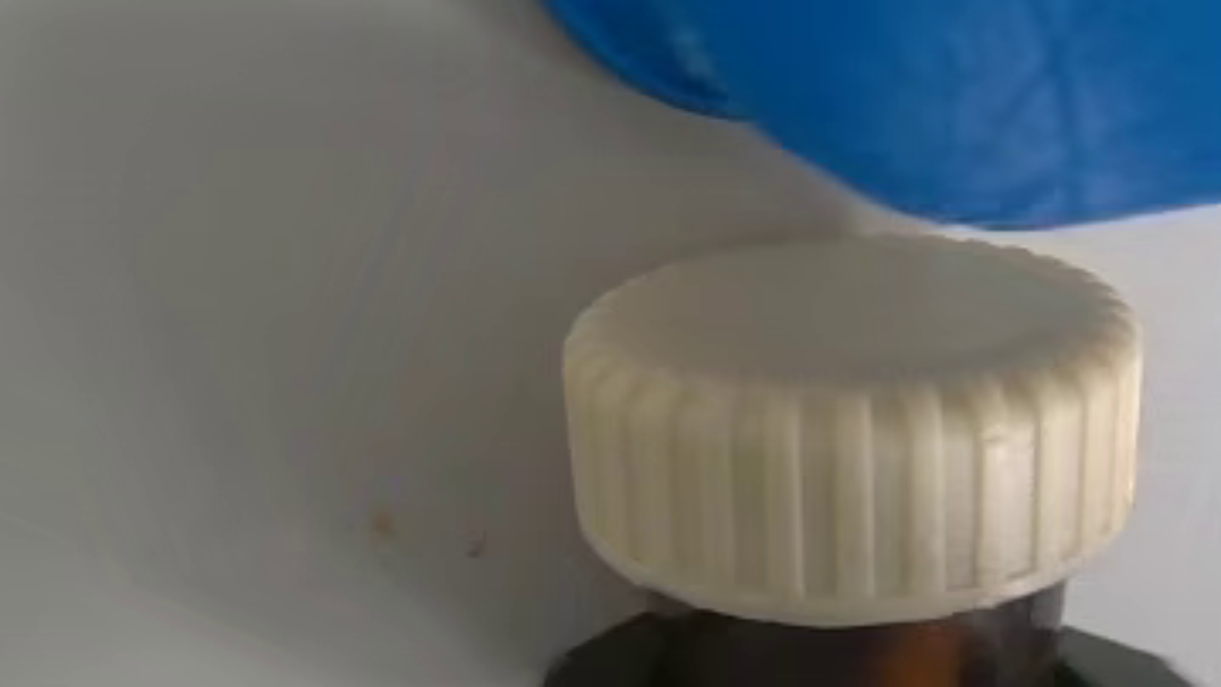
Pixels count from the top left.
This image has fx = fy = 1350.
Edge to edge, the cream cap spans 32 mm.
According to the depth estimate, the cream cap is 69 mm from the camera.
